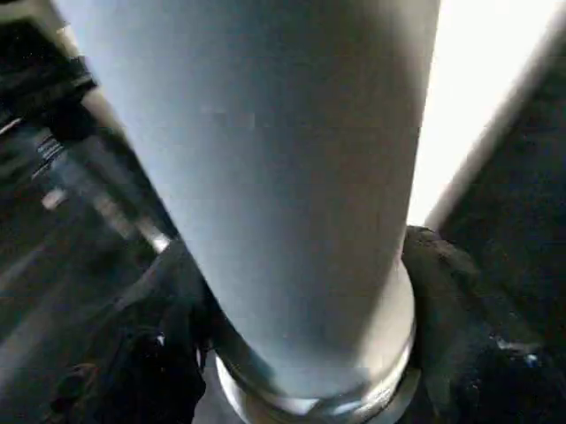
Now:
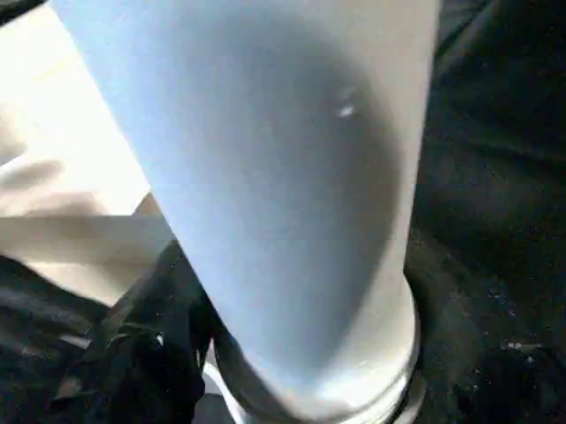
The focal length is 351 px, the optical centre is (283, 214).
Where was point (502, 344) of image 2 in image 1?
on the gripper
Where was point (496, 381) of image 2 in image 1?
on the gripper
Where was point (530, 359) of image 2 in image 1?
on the gripper
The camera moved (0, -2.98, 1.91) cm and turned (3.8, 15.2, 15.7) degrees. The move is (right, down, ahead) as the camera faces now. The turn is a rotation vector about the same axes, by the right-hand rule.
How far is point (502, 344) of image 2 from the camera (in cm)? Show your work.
Same point in image 1: it moves with the camera, so can't triangulate
Estimated depth ≈ 6.2 cm
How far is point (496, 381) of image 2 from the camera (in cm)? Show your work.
Same point in image 1: it moves with the camera, so can't triangulate
Estimated depth ≈ 6.2 cm
